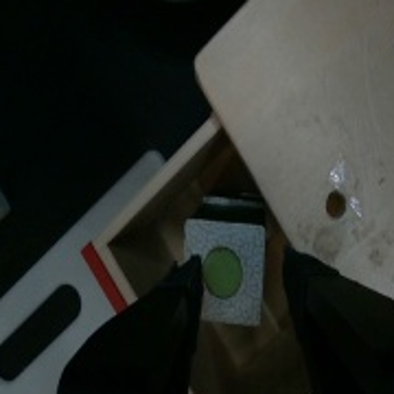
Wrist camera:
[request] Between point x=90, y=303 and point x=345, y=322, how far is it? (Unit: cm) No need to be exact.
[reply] The distance is about 23cm.
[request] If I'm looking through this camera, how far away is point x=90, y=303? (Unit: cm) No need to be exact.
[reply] It's roughly 28cm from the lens.
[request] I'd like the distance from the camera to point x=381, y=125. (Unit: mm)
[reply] Depth: 156mm.
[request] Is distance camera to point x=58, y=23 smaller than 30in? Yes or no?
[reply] Yes.
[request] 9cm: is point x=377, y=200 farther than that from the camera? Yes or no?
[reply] Yes.
